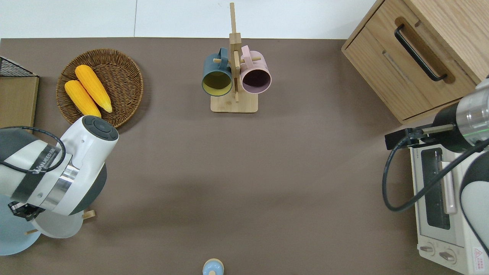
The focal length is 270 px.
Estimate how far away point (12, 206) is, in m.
0.548
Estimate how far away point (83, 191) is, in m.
0.435
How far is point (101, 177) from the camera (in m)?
0.475
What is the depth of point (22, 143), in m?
0.399
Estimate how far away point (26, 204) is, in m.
0.560
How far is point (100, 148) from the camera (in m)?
0.473
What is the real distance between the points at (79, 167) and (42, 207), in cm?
8.0
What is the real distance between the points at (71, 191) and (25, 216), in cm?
28.2
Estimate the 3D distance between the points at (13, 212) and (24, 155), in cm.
24.7
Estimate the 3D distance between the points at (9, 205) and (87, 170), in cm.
25.7
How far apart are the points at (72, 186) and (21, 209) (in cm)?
25.1
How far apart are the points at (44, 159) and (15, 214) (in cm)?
24.7
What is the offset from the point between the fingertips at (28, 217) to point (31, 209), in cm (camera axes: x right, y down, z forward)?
3.1, -2.7, -3.0
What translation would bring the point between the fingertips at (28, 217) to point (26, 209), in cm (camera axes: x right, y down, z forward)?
3.0, -2.9, -4.3
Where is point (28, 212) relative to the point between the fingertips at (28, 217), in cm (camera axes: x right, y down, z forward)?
3.4, -2.4, -4.3
